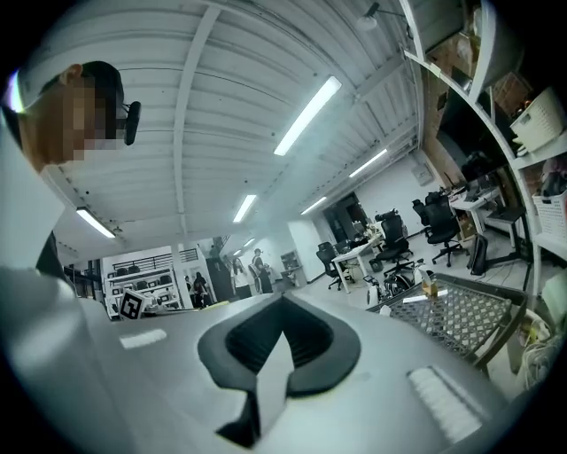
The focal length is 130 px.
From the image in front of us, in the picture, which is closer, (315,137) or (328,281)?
(315,137)

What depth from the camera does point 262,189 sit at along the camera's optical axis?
10.653ft

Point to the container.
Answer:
[428, 285]

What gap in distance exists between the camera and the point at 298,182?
356.1 cm

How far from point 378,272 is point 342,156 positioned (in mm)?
2969

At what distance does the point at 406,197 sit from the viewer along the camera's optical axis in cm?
347.6

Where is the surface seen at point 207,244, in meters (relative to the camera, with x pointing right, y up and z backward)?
(-2.911, -0.644, -4.781)

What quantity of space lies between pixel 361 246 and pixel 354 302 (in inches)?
45.69

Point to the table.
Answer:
(456, 311)

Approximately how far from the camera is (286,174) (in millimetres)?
2762

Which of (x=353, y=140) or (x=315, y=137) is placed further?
(x=353, y=140)

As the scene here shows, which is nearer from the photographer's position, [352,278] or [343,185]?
[352,278]

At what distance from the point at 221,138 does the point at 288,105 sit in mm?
1021

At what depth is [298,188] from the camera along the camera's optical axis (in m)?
3.912

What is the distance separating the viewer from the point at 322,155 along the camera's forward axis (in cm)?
277.2

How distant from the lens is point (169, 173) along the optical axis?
65.64 inches

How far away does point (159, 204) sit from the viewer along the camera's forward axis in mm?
2127

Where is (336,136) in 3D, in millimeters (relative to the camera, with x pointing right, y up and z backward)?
(1074, 1844, -2284)

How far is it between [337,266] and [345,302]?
2.315 ft
